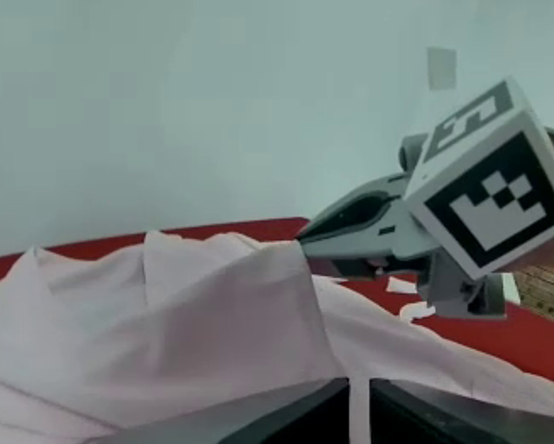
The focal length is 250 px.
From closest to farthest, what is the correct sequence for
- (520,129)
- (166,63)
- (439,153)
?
(520,129) < (439,153) < (166,63)

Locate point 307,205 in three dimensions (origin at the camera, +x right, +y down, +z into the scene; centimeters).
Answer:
(9.1, -5.0, 79.0)

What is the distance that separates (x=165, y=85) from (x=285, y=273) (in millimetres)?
427

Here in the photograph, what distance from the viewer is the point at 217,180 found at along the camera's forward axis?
57.1 centimetres

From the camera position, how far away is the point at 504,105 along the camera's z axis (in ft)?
0.25

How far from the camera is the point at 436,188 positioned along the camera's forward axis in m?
0.09

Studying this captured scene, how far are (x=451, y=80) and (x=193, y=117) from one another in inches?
48.80

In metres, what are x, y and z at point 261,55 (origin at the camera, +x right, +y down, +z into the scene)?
(-0.050, -0.363, 0.536)

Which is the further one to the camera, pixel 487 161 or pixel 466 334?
pixel 466 334

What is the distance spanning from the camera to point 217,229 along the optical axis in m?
0.56

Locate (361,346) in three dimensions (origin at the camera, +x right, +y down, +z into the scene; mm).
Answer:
(82, 129, 233)

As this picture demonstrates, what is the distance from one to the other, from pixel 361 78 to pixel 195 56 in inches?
22.02

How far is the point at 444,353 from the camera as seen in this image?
212mm

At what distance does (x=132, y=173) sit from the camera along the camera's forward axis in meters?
0.45

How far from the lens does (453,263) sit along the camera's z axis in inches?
4.18

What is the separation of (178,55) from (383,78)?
748mm

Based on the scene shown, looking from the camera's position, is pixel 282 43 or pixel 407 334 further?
pixel 282 43

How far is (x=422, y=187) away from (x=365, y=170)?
0.93 meters

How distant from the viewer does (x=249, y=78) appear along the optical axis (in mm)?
541

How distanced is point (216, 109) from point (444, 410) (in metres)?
0.57

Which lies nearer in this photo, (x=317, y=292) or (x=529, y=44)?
(x=317, y=292)

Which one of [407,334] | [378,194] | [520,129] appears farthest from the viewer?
[407,334]

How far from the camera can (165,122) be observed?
1.521 ft
